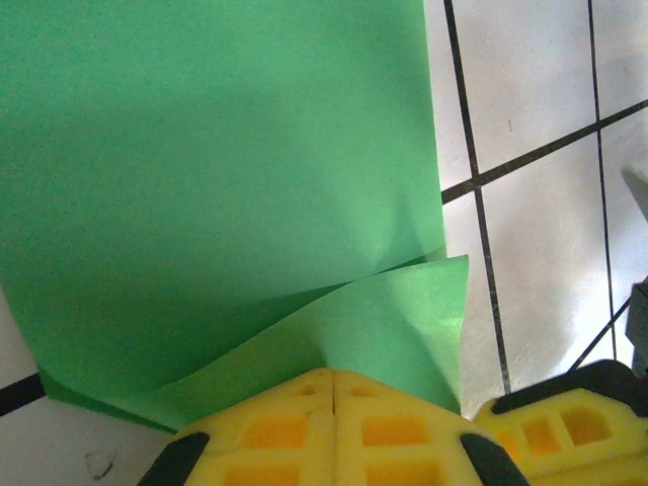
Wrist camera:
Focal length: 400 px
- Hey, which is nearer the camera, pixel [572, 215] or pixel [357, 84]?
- pixel [357, 84]
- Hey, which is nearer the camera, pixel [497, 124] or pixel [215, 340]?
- pixel [215, 340]
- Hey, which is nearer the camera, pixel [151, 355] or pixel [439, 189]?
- pixel [151, 355]
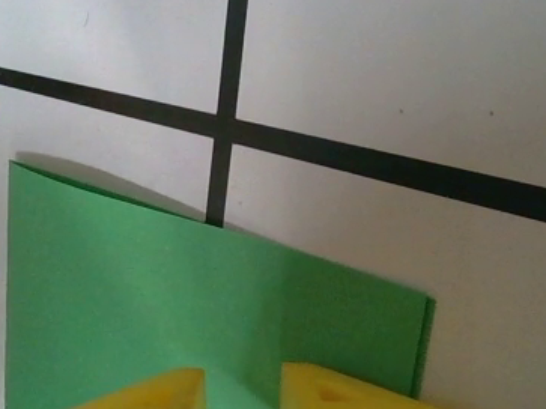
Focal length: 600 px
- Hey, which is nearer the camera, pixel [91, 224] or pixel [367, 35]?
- pixel [367, 35]
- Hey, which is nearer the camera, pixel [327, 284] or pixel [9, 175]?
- pixel [327, 284]
